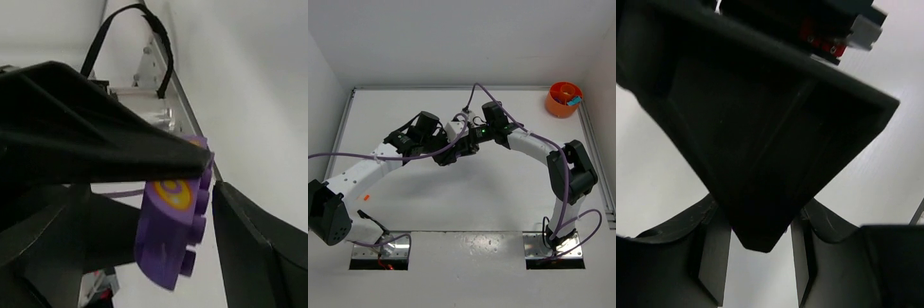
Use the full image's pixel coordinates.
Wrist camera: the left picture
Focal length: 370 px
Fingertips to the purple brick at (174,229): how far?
3.0 centimetres
